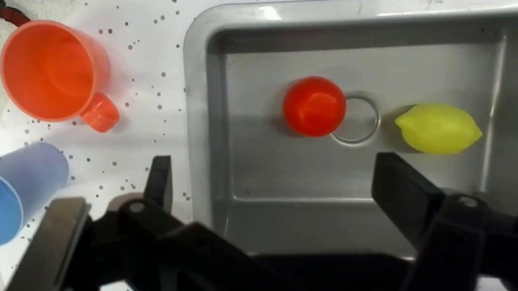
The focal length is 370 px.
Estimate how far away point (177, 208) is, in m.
0.267
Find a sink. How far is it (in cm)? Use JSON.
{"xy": [198, 94], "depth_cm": 24.7}
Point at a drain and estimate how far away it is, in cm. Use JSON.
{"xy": [360, 119], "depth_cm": 29.4}
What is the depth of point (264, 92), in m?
0.300
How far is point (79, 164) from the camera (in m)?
0.273
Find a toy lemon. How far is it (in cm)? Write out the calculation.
Pixel: (439, 128)
Opposite edges: (421, 104), (455, 154)
Apparent span = √((455 - 421)² + (154 - 104)²) = 60 px
Real span ≈ 4.1 cm
Distance from the camera = focal length × real span / apparent span = 370 × 4.1 / 60 = 25.3 cm
